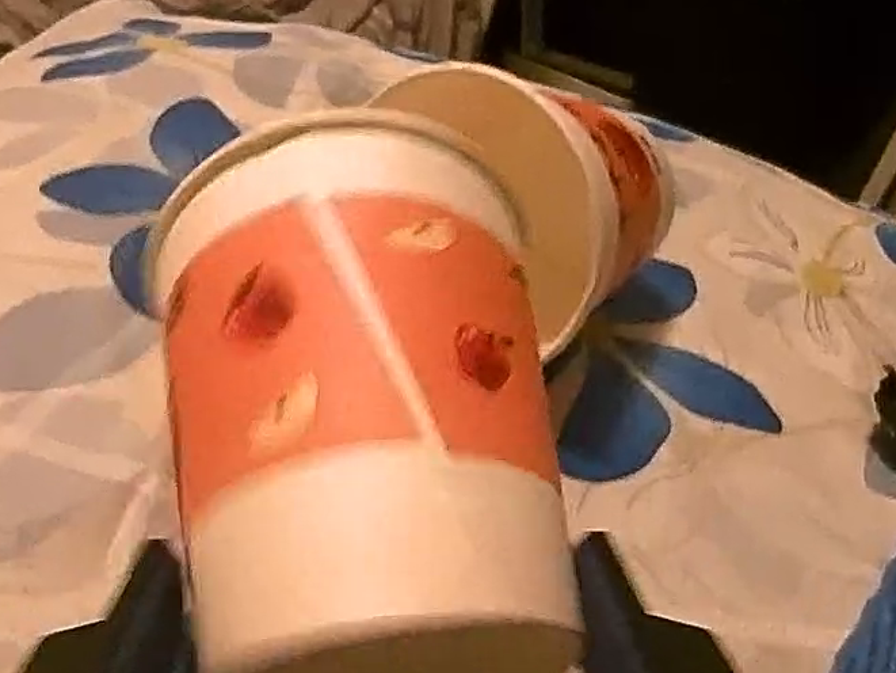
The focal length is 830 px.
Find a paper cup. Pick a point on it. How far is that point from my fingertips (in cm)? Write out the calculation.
Where the fingertips would meet: at (377, 571), depth ≈ 13.1 cm
Paper cup: at (368, 466), depth ≈ 9.9 cm
Forward = object depth - fingertip depth = 9.9 - 13.1 = -3.2 cm
Right of the fingertips ≈ -0.1 cm
Down from the fingertips ≈ -2.1 cm
Total distance = sqrt(forward^2 + right^2 + down^2) = sqrt((-3.2)^2 + (-0.1)^2 + (-2.1)^2) = 3.8 cm
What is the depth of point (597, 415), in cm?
19.8
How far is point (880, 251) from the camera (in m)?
0.30
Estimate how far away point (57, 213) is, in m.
0.21
